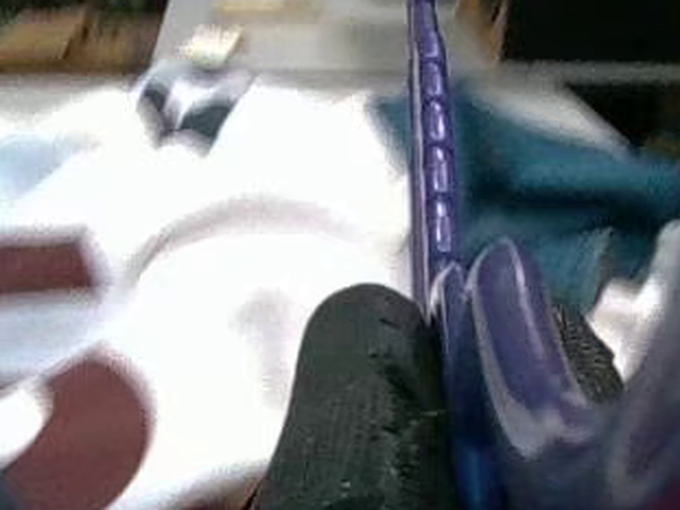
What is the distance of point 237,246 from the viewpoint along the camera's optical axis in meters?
0.257

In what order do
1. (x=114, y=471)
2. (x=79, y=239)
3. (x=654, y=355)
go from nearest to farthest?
(x=654, y=355)
(x=114, y=471)
(x=79, y=239)

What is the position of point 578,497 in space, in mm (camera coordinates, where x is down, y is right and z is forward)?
(17, 17, 61)

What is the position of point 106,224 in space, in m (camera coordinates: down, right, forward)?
(-0.009, -0.066, 0.256)

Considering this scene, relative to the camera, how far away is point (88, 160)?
0.270 meters

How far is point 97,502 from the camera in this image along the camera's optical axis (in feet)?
0.683

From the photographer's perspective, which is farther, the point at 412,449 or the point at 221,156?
the point at 221,156

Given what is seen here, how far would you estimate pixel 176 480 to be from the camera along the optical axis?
21.1 centimetres

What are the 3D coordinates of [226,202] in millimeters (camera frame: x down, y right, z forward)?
(-15, -34, 266)

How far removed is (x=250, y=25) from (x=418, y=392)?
3.213 feet

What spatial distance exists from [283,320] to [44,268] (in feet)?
0.223

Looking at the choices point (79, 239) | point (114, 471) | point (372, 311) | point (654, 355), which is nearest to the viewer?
point (654, 355)

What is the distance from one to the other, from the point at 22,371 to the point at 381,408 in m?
0.196

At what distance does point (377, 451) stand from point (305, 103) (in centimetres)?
29.5

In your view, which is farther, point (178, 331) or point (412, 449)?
point (178, 331)

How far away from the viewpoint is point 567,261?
40.0 centimetres

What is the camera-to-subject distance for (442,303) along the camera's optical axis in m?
0.088

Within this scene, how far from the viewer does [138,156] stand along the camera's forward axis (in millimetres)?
277

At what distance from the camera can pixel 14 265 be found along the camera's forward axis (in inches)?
9.94

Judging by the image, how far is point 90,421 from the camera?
221 millimetres

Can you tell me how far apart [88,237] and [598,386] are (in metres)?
0.208

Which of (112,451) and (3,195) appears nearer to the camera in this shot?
(112,451)

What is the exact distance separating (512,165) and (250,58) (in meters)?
0.493
